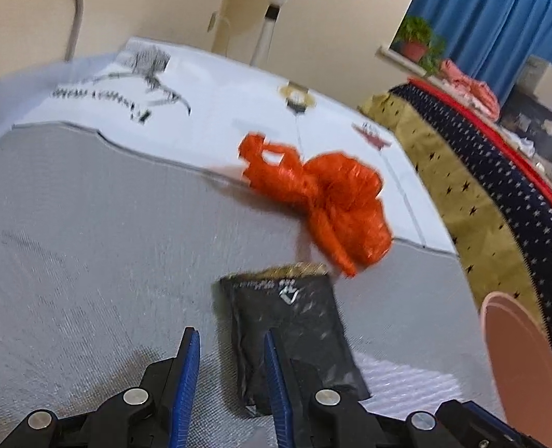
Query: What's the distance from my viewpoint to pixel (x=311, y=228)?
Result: 24.4 centimetres
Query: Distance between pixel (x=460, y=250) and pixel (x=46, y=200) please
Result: 65.9 centimetres
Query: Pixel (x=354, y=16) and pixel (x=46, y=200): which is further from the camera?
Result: Pixel (x=354, y=16)
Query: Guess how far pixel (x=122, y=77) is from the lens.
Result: 34.4 centimetres
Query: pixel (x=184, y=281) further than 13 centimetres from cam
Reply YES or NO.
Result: YES
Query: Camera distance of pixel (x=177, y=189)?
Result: 22.2 centimetres
